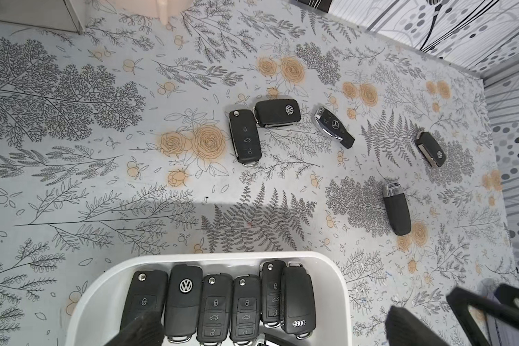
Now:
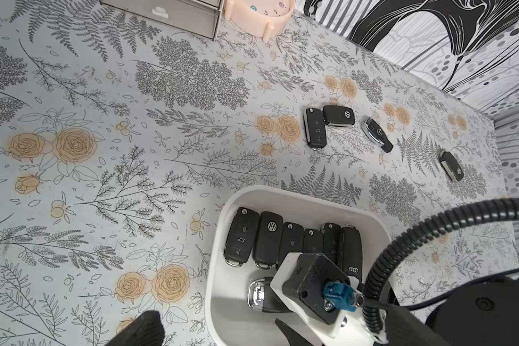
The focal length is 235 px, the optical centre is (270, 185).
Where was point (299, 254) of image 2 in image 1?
moved
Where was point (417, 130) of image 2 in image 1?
[388, 110]
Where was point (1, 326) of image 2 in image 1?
out of view
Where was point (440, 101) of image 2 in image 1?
[417, 66]
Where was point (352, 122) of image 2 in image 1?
[297, 118]
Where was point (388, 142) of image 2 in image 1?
[347, 135]
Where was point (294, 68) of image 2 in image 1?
[212, 55]
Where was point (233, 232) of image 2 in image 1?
[129, 310]
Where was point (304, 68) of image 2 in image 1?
[227, 53]
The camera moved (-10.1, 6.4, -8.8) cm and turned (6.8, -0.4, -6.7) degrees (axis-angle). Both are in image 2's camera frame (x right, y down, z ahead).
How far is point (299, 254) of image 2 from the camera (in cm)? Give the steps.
In image 1: it moved, so can't triangulate
Depth ≈ 17.1 cm
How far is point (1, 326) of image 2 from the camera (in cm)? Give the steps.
In image 1: out of view, so can't triangulate
Depth ≈ 21.3 cm
